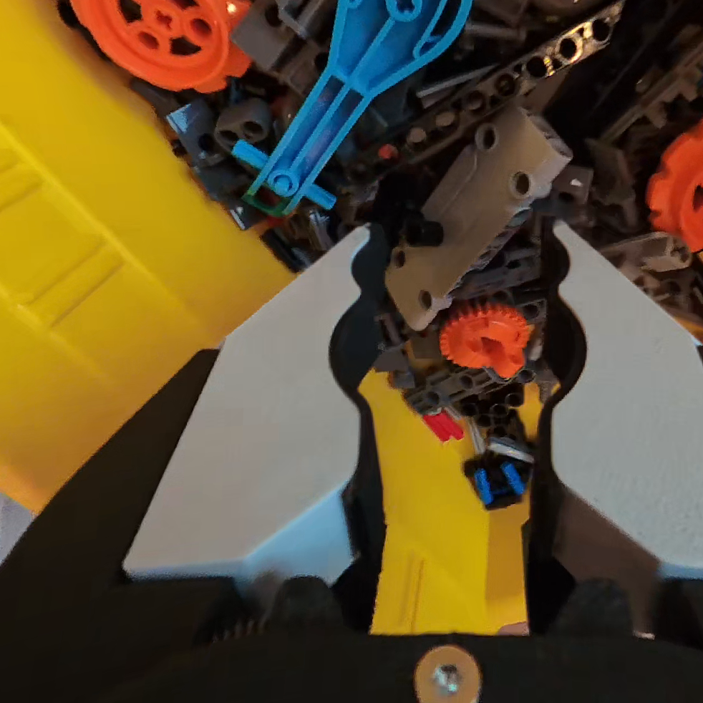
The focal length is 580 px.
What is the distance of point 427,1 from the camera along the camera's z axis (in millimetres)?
115

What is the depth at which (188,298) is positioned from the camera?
161mm

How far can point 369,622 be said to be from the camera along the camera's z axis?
0.18 m

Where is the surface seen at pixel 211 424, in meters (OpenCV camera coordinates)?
(-0.018, 0.009, 0.087)

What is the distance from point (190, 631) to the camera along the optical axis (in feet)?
0.22

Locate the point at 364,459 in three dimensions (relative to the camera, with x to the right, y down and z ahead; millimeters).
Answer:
(3, 13, 78)

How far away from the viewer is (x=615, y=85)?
0.378ft

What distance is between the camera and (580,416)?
3.05 inches

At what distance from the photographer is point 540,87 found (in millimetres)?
132

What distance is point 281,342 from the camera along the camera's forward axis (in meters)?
0.10

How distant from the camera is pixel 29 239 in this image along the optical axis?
0.14 m
